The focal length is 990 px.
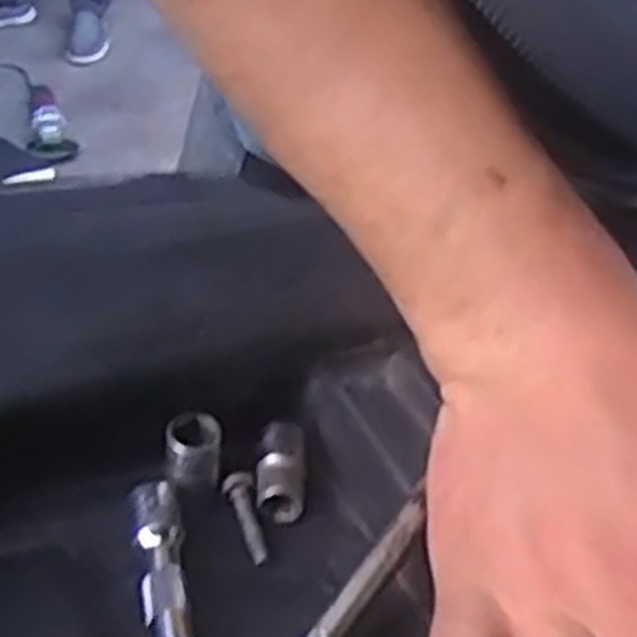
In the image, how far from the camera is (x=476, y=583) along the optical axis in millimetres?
255

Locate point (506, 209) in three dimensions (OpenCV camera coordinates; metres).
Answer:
(0.050, -0.030, 0.271)

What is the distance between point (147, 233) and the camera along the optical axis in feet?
1.324

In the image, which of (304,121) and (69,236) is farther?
(69,236)

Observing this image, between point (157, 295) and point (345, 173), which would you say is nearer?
point (345, 173)

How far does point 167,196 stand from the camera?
0.446 meters

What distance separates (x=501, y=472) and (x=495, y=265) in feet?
0.177

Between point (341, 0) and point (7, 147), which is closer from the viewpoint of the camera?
point (341, 0)

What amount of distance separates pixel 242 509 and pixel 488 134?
13.4 cm

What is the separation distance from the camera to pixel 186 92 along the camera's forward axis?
2.303m

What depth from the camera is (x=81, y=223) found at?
0.413m

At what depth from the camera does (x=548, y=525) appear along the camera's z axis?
0.829 ft

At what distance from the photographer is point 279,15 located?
0.274 meters

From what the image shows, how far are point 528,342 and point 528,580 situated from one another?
0.060m

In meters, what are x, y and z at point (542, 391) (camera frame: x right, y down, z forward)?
(0.057, 0.018, 0.266)

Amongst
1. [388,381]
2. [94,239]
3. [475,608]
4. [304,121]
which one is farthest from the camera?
[94,239]

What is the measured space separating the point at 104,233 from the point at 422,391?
0.156 m

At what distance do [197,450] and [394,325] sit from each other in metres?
0.078

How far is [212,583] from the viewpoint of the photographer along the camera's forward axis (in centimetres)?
29.5

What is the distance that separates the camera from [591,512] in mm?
249

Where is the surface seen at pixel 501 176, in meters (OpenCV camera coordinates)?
(0.049, -0.039, 0.273)

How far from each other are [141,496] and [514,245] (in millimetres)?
130

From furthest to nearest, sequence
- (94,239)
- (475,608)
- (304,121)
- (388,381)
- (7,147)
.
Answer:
(7,147)
(94,239)
(388,381)
(304,121)
(475,608)
